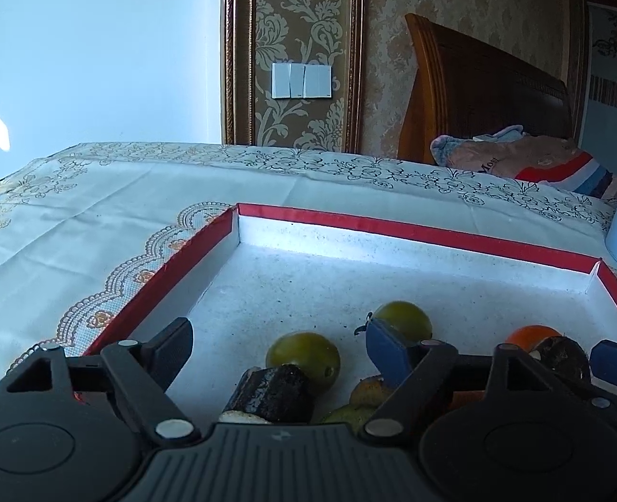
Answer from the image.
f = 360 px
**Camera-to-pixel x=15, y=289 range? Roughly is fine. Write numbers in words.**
twenty centimetres

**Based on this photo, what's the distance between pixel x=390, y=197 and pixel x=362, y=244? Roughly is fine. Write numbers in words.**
sixteen centimetres

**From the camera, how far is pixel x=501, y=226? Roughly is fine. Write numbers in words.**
thirty-five centimetres

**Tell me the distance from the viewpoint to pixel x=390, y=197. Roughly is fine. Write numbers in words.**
forty centimetres

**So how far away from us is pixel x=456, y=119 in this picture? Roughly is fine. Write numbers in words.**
one hundred nine centimetres

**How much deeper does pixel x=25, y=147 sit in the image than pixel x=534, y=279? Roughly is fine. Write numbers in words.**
thirty-six centimetres

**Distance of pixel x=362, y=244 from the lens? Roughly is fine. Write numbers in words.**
twenty-six centimetres

